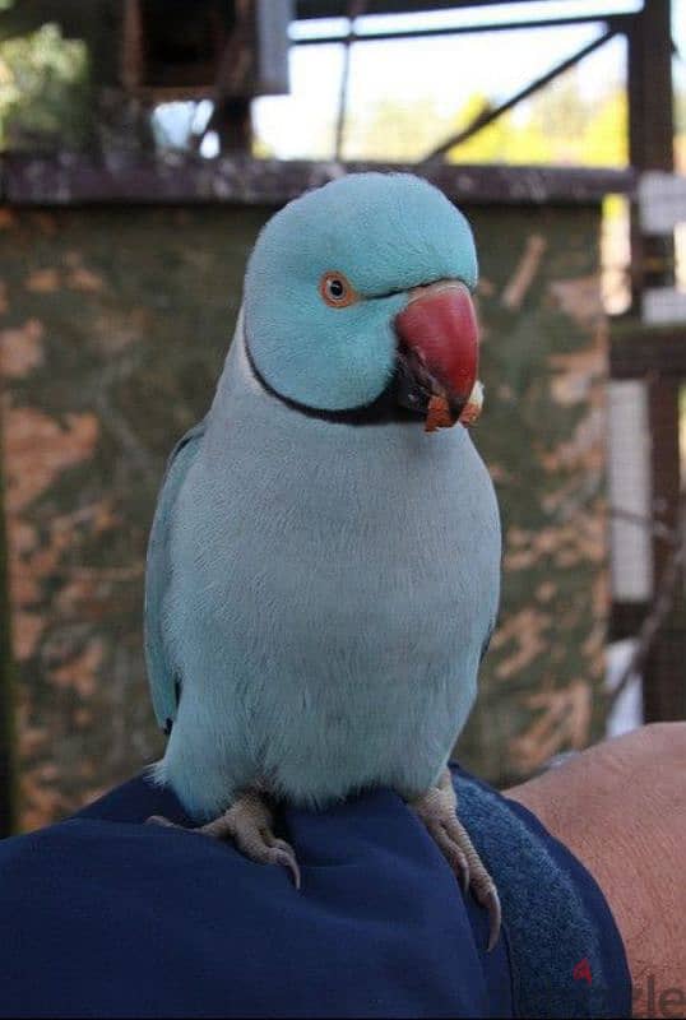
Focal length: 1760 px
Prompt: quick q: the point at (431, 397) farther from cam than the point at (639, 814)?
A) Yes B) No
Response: B

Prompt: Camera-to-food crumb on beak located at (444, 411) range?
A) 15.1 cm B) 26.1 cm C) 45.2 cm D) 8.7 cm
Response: C

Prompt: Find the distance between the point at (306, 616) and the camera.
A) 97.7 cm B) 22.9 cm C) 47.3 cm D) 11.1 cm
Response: C

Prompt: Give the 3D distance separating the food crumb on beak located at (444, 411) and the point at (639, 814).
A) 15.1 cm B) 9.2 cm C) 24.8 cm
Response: A

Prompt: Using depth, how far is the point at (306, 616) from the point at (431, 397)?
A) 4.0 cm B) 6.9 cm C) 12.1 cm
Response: B

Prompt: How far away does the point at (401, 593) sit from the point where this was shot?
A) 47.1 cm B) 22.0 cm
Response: A

